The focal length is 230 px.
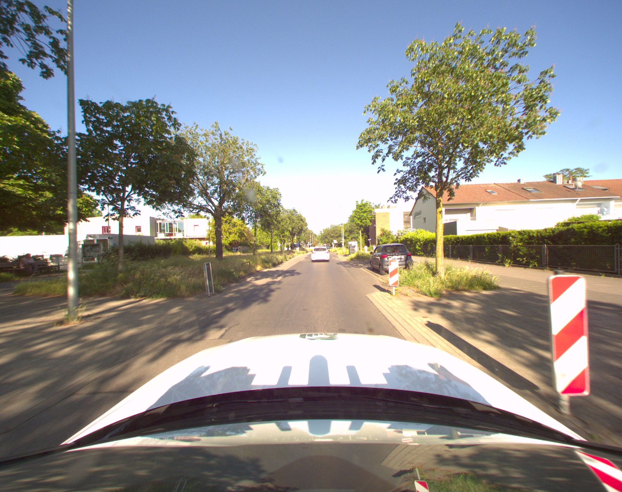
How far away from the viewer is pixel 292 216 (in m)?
48.5

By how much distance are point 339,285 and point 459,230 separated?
21.4 metres

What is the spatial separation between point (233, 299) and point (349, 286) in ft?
13.6

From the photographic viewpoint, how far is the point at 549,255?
10.2m

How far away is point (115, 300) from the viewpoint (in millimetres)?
6674

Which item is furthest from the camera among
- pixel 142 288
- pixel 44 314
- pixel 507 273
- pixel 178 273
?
pixel 507 273

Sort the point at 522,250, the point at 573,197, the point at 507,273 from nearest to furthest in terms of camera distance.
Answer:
1. the point at 507,273
2. the point at 522,250
3. the point at 573,197

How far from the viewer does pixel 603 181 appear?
104 ft

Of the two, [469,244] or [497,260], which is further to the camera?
[469,244]

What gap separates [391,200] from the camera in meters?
12.5

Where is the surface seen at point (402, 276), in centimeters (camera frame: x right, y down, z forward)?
(297, 108, 792)

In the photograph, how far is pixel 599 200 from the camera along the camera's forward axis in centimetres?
2671

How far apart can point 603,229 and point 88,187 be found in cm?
1824

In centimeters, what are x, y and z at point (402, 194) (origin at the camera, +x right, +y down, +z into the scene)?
(461, -260, 1225)

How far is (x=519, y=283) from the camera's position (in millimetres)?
7649

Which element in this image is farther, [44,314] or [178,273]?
[178,273]

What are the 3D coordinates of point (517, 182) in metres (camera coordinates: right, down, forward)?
(27.62, -8.38, 31.80)

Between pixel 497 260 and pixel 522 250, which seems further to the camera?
pixel 497 260

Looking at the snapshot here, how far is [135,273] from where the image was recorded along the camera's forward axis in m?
8.20

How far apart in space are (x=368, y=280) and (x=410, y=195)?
5030 millimetres

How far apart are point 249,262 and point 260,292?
8757 millimetres

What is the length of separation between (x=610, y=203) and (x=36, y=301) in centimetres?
4677

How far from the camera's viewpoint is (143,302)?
6644 mm
